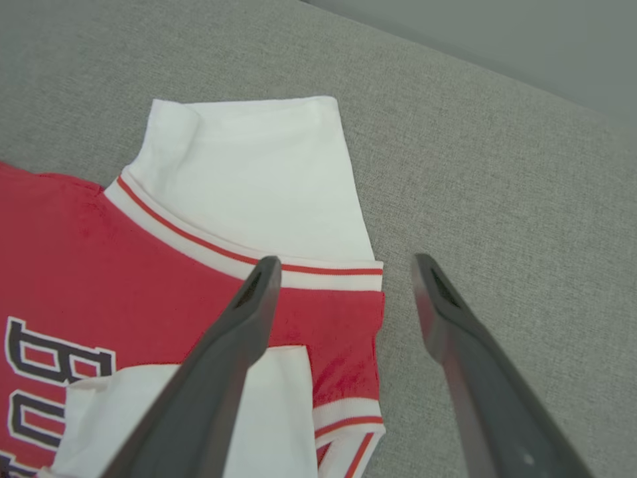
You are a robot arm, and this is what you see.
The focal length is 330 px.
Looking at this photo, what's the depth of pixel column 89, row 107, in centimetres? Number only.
20.8
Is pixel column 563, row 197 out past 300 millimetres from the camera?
No
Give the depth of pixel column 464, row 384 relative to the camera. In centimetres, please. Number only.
6.6
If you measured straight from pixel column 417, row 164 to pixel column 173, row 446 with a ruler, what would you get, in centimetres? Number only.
20.5
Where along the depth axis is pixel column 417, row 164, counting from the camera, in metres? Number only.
0.218
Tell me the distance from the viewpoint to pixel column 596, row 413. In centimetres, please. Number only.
18.9
